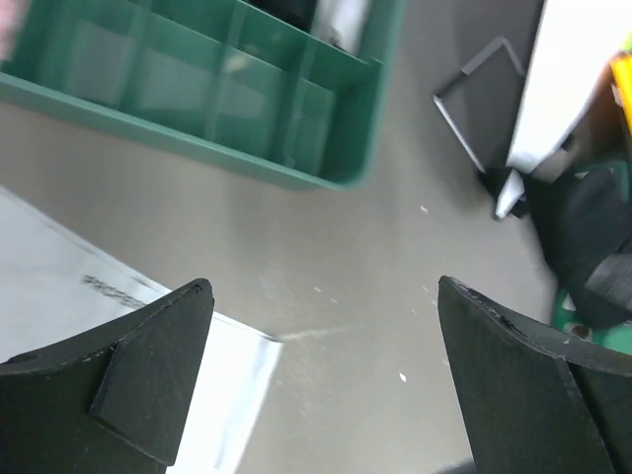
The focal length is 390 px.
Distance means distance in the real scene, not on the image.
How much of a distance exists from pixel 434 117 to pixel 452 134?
3.2 centimetres

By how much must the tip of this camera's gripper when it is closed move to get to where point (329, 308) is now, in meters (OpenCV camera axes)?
(0.007, 0.051, 0.233)

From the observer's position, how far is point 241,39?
0.326 m

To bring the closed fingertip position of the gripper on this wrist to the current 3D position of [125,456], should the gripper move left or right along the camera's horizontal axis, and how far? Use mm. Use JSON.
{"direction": "left", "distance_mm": 45}

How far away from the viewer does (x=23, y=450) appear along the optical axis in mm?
61

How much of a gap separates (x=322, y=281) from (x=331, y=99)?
0.597 feet

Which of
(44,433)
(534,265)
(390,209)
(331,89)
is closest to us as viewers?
(44,433)

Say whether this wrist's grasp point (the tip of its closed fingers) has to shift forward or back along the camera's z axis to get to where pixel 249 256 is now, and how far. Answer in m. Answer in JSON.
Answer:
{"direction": "forward", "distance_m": 0.200}

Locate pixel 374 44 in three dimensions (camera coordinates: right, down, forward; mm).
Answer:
(47, -169, 337)

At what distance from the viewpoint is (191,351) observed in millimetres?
125

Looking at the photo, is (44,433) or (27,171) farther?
(27,171)

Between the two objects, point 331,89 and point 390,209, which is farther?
point 390,209

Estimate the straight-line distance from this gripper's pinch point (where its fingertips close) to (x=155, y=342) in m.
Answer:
0.067

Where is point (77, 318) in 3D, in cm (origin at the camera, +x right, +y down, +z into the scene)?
(-18.6, 6.2, 29.1)

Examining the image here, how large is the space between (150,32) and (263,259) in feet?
0.699

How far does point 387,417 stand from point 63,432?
0.394 m

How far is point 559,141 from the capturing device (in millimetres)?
494

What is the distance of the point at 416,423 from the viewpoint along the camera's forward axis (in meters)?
0.425

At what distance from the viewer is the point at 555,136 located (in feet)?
1.603

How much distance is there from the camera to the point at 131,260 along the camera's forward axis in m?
0.308

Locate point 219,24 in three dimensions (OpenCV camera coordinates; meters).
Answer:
(-0.083, -0.174, 0.312)

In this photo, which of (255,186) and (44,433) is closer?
(44,433)

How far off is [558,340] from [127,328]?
101 mm

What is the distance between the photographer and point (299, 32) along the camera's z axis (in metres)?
0.300

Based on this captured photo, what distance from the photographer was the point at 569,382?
0.223 feet

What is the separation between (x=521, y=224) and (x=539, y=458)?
1.585 ft

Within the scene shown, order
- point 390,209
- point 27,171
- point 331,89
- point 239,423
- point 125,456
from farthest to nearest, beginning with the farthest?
point 390,209 → point 331,89 → point 239,423 → point 27,171 → point 125,456
